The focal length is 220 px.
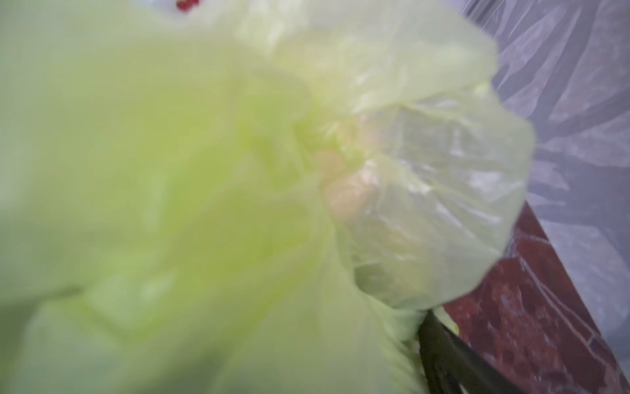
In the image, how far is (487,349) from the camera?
0.161 meters

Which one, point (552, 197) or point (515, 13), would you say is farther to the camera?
point (515, 13)

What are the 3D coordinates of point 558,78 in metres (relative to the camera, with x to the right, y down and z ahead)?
(0.322, -0.143, 0.283)

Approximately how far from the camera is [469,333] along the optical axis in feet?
0.536

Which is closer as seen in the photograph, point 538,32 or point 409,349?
point 409,349

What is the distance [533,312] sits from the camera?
0.602 feet

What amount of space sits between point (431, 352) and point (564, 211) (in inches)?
12.88

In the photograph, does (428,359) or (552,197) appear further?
(552,197)

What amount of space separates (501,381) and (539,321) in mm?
187

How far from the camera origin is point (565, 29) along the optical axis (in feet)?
0.920

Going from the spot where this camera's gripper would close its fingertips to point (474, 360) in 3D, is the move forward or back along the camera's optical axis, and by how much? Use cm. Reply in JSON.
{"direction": "back", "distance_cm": 2.6}

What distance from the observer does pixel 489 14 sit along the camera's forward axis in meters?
0.371

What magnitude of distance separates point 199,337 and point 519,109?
45.7 cm

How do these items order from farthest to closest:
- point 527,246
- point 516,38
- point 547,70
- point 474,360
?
point 516,38, point 547,70, point 527,246, point 474,360

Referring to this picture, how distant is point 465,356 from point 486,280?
157 millimetres

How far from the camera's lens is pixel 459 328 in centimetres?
16.3

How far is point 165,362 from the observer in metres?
0.071

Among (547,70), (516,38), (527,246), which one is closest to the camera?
(527,246)

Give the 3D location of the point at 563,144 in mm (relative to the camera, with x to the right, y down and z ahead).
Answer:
(318, -62, 275)

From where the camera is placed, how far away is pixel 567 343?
17.7cm

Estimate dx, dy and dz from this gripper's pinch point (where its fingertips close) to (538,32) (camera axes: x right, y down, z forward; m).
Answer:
(0.320, -0.265, 0.212)

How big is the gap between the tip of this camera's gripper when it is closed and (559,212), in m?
0.360

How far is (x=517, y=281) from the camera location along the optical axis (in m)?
0.194

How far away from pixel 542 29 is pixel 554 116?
0.118 meters

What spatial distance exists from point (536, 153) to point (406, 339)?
0.360 m

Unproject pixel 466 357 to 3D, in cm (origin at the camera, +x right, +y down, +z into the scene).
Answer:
(4.9, 4.6, 6.9)
